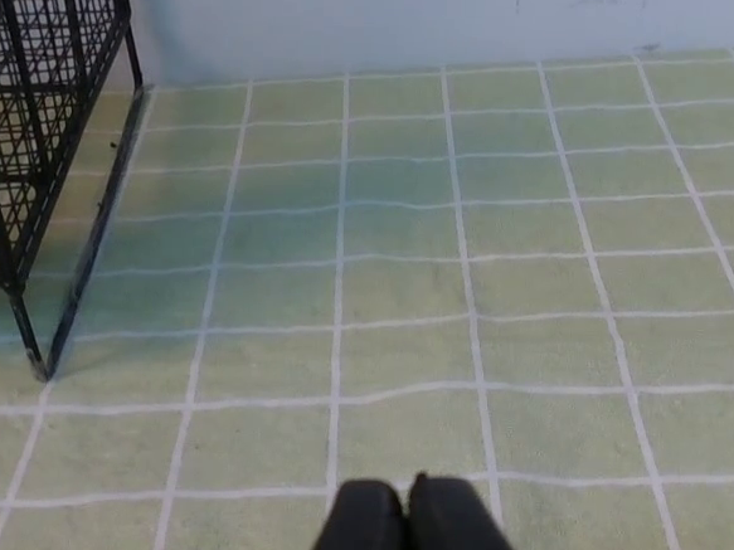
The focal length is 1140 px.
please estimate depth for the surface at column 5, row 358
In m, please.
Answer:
approx. 0.407 m
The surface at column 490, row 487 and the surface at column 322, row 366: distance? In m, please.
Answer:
approx. 0.080 m
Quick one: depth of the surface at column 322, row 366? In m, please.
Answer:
approx. 0.394 m
